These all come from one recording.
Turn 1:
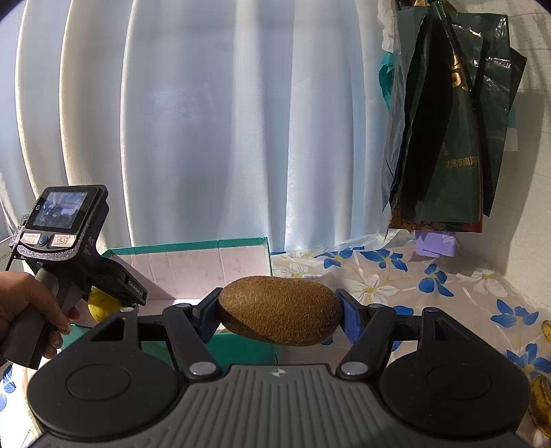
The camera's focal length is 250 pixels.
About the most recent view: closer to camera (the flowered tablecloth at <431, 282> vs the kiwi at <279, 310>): kiwi
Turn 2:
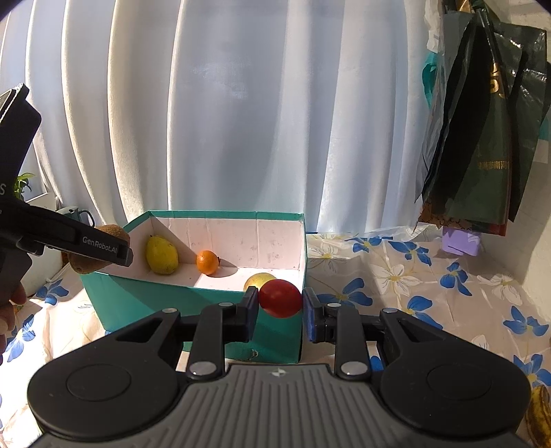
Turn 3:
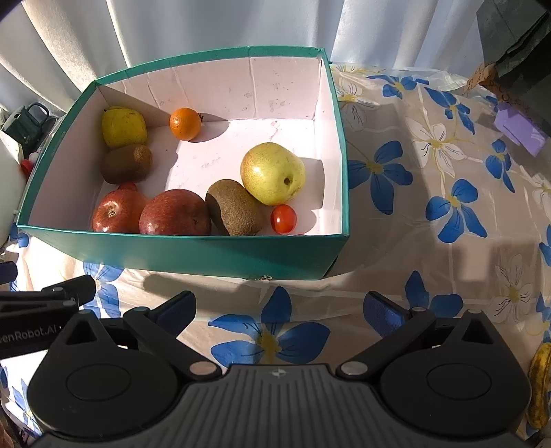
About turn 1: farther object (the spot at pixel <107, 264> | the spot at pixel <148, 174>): spot at pixel <148, 174>
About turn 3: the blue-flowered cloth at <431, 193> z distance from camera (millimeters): 264
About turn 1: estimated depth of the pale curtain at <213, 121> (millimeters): 455
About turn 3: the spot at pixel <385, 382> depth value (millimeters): 49
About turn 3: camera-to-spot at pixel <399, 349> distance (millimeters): 62
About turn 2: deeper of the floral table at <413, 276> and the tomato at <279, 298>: floral table
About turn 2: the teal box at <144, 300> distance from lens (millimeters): 250
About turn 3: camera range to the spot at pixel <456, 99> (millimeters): 342
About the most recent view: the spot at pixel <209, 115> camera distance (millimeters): 302
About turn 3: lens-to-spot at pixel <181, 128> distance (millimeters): 273
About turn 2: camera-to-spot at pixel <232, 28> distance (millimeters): 387
